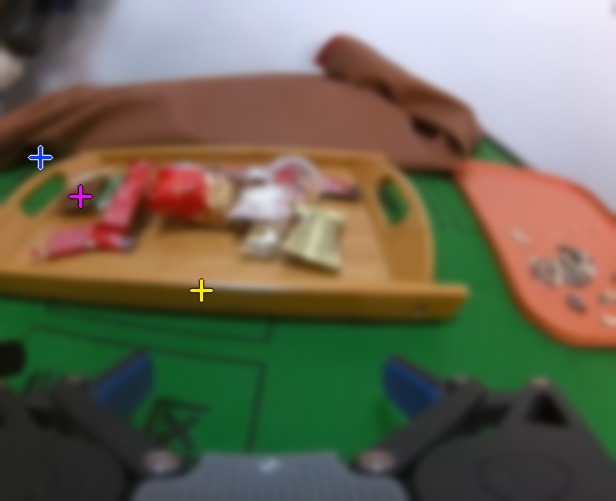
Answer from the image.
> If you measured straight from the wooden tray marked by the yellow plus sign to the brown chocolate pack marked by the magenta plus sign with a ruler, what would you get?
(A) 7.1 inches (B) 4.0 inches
(A)
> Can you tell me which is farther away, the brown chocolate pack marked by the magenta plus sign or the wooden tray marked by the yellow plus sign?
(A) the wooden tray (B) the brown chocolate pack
(B)
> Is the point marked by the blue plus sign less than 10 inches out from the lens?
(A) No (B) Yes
(A)
